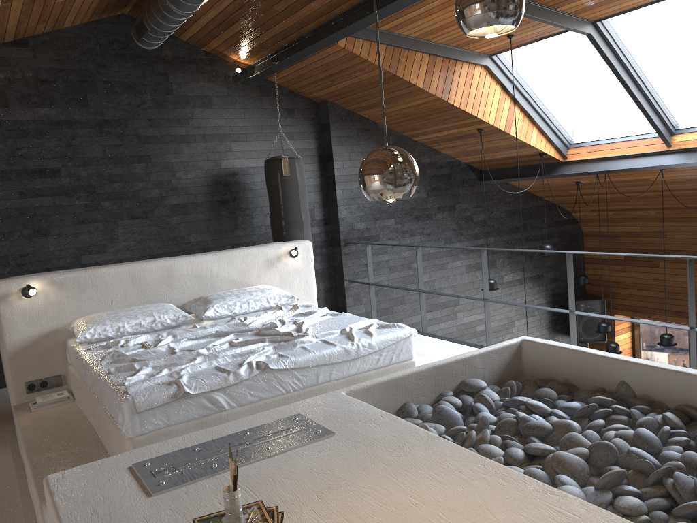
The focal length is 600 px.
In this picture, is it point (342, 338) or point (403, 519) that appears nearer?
point (403, 519)

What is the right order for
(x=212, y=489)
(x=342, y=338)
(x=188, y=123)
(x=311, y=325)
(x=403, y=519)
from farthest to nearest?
1. (x=188, y=123)
2. (x=311, y=325)
3. (x=342, y=338)
4. (x=212, y=489)
5. (x=403, y=519)

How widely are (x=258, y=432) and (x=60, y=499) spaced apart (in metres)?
0.74

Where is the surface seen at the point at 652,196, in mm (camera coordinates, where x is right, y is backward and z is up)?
(4016, -7975, 842)

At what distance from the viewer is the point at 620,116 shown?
21.7ft

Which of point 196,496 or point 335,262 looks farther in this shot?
point 335,262

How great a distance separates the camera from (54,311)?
4.49 meters

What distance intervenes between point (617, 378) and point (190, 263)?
3384mm

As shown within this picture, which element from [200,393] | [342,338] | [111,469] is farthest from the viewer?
[342,338]

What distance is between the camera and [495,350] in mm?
3401

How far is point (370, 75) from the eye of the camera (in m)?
6.19

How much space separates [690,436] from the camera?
2507 millimetres

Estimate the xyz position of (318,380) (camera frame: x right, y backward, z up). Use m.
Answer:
(-0.17, -3.46, -0.69)

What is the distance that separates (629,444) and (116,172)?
5.29m

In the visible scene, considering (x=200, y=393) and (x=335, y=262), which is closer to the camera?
(x=200, y=393)

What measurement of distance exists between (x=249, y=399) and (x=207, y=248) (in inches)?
145

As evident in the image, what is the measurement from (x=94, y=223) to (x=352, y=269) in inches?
119

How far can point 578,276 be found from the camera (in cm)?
823

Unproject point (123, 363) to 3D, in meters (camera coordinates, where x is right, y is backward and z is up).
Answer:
(-1.33, -3.57, -0.61)

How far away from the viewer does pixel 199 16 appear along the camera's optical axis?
18.8ft

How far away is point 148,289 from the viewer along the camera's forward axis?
486cm

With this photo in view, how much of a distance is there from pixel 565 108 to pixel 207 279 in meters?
4.55

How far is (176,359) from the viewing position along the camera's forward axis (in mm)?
3525
